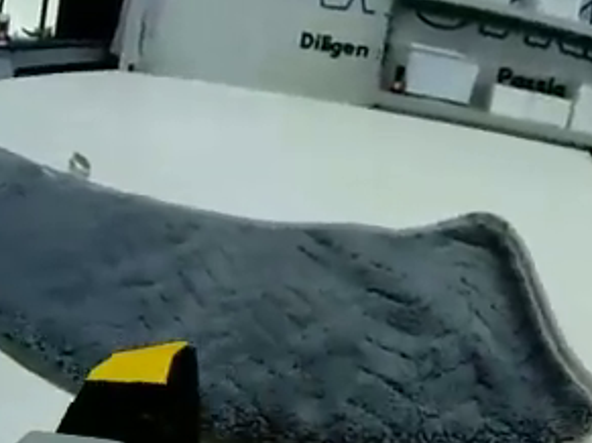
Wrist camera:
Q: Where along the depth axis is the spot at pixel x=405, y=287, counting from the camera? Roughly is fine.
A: The depth is 20cm.
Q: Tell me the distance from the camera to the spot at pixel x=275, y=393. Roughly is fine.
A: 15cm or so.
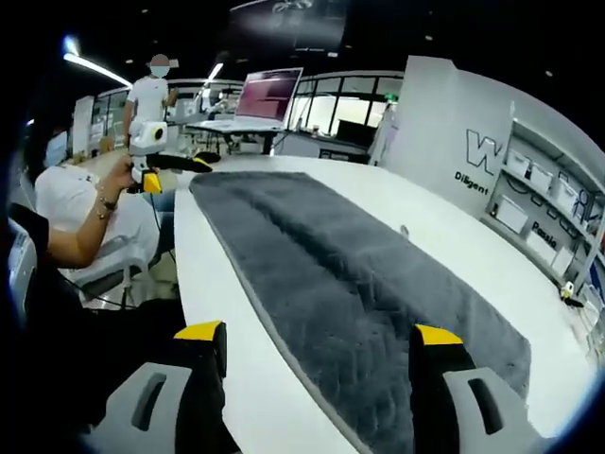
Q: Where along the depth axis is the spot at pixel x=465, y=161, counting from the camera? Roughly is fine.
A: The depth is 193cm.
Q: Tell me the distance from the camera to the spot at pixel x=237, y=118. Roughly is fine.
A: 73cm or so.
